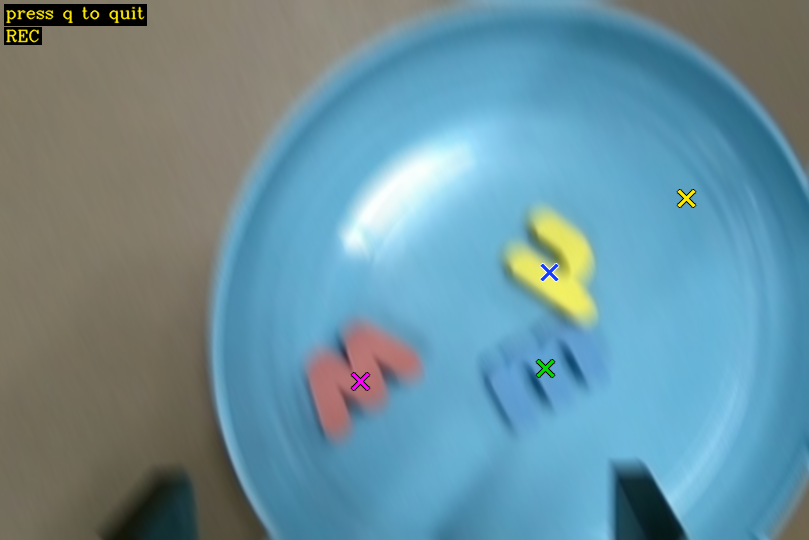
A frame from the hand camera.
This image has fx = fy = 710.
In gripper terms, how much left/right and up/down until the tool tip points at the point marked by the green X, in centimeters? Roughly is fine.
Right by 4 centimeters and up by 1 centimeter.
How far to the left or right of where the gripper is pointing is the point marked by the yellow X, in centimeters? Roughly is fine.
Right by 9 centimeters.
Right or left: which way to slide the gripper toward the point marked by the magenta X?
Left.
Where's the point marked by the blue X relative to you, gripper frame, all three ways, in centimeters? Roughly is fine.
Right by 4 centimeters, up by 4 centimeters and forward by 7 centimeters.
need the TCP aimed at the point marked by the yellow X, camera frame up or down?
Up.
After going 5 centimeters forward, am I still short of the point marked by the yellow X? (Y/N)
Y.
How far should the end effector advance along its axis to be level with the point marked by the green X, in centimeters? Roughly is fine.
7 centimeters.
